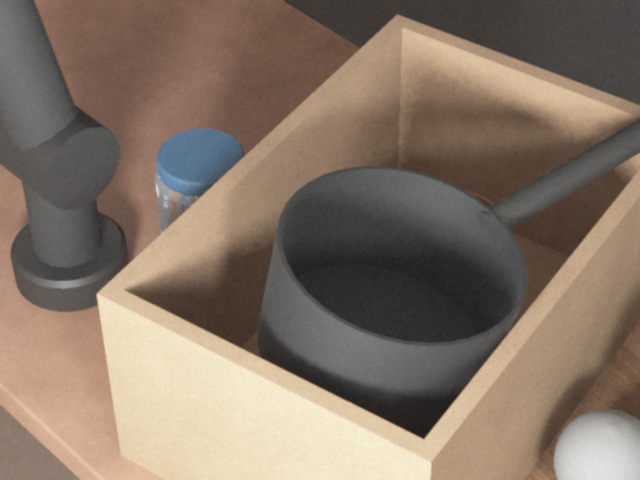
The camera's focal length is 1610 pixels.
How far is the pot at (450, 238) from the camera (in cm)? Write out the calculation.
Real span ~ 15.2 cm
Edges: (352, 167), (525, 292)
Span in pixels = sqrt((525 - 352)**2 + (292 - 167)**2) = 213 px
Depth = focal length * real span / span in pixels = 1610 * 15.2 / 213 = 114.9 cm
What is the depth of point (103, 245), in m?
1.304
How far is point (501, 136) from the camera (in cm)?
129.7
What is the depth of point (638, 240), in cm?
118.3
